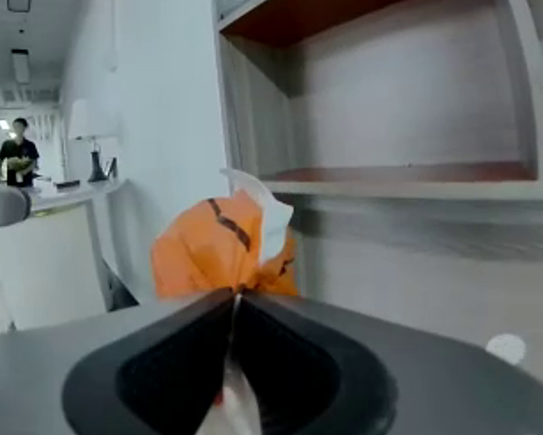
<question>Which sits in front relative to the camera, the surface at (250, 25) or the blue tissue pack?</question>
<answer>Not in this picture</answer>
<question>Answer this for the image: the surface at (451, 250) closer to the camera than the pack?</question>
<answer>No</answer>
